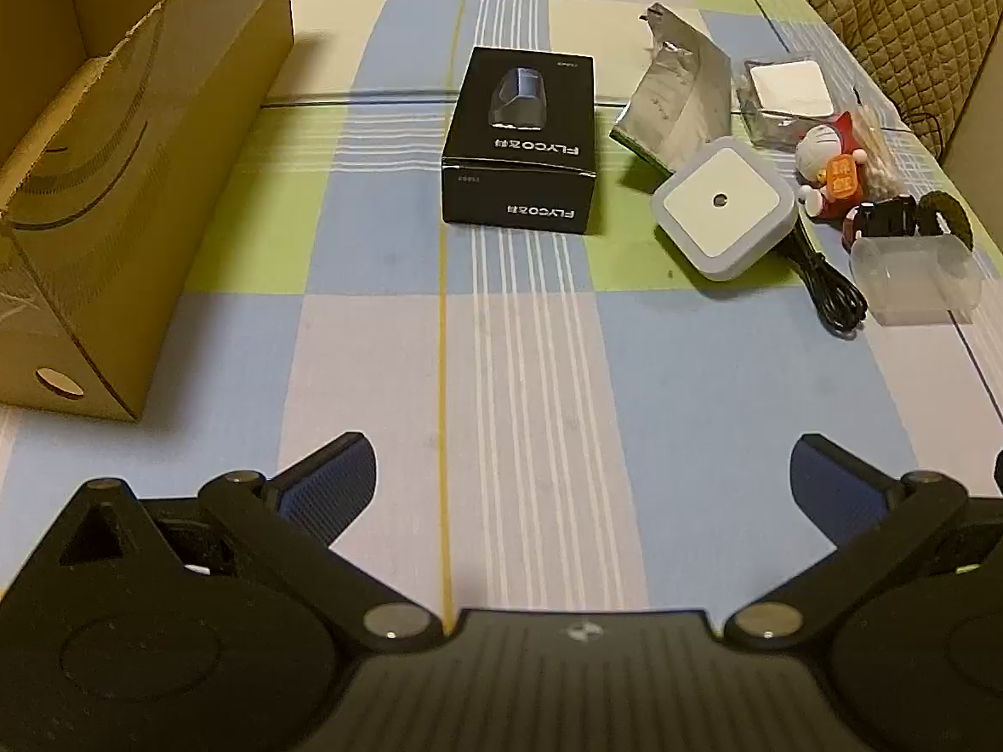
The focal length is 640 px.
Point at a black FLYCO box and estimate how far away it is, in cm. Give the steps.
Position in the image: (518, 158)
Edges: (448, 132), (595, 145)
Span in the image = √((595 - 448)² + (145 - 132)²) = 148 px
Physical span ≈ 7.7 cm
Distance = focal length × physical span / span in the image = 640 × 7.7 / 148 = 33.3 cm
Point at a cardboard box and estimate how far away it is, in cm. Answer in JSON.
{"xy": [98, 85], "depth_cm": 17.9}
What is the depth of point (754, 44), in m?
0.537
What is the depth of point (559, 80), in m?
0.371
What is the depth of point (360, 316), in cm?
28.9
